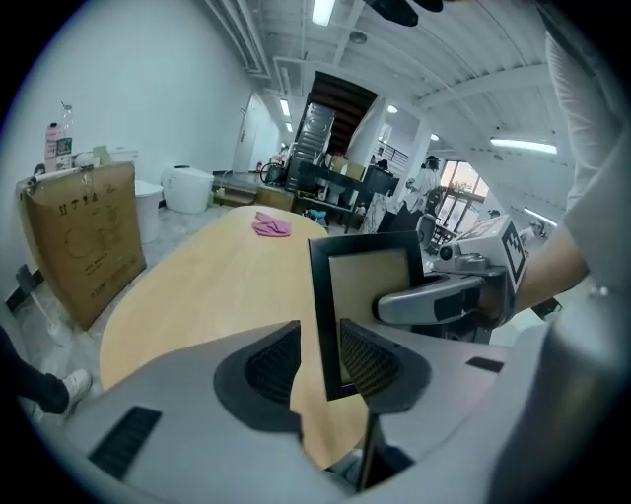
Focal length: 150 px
1. Quick sanity check: the point at (374, 141) more than 500 centimeters out from the camera? (yes/no)
no
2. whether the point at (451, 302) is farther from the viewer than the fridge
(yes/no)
no fridge in this image
3. Find a pink cloth and give the pixel.
(271, 225)
